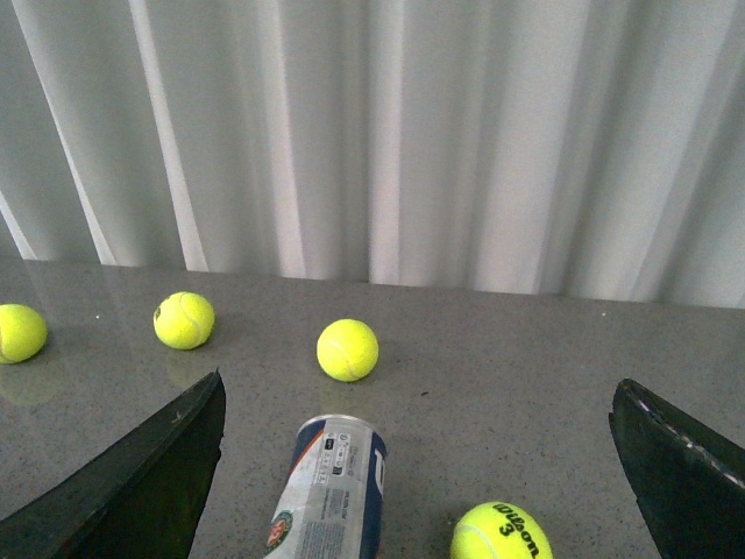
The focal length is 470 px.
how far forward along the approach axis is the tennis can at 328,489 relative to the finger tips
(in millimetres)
131 millimetres.
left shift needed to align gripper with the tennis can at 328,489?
Yes.
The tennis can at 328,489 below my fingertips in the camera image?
Yes.
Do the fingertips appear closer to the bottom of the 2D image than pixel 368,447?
No.
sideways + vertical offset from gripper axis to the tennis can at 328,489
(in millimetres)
Left 39 millimetres; down 214 millimetres.
